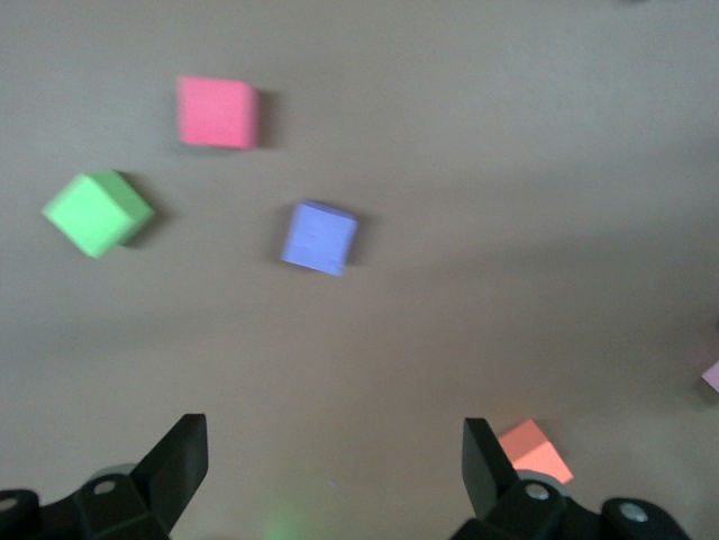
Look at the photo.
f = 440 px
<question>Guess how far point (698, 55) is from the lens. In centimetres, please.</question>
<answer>Approx. 48 cm</answer>
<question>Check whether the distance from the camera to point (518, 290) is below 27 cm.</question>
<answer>Nope</answer>
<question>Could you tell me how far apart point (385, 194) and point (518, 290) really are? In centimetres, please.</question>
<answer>Approx. 21 cm</answer>
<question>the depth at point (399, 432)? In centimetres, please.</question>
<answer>Approx. 59 cm</answer>
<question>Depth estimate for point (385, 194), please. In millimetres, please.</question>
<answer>Approx. 500 mm</answer>
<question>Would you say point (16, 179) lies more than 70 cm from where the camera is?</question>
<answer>Nope</answer>
